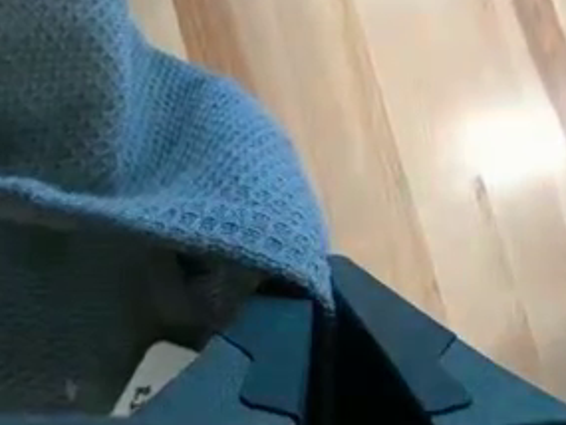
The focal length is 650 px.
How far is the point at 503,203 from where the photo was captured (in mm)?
333

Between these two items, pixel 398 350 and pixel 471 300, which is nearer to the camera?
pixel 398 350

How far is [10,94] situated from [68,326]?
0.077m

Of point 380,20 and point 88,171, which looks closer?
point 88,171

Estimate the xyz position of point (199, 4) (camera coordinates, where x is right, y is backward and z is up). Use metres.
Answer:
(-0.037, -0.280, 0.092)

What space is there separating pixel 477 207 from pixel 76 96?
0.743 feet

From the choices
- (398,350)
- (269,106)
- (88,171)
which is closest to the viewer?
(398,350)

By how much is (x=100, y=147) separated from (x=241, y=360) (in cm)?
10.1

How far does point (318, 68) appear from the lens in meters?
0.301

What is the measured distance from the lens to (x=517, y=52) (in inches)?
14.06

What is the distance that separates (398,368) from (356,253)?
8.87 inches

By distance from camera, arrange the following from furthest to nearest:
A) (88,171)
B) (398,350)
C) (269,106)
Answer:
(269,106) → (88,171) → (398,350)

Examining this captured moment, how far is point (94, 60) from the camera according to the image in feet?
0.509

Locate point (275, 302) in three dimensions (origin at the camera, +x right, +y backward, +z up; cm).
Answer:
(-0.1, -8.5, -1.2)

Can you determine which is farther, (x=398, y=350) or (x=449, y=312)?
(x=449, y=312)

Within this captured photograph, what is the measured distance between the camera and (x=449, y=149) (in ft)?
1.066

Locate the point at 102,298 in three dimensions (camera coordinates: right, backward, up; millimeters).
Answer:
(-57, -205, -27)

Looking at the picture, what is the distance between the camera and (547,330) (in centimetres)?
33.0

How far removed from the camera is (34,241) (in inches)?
7.90

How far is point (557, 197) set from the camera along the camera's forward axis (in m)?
0.350

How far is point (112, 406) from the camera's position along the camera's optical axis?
7.95 inches

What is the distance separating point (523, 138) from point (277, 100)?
5.69 inches

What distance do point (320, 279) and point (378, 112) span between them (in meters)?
0.228
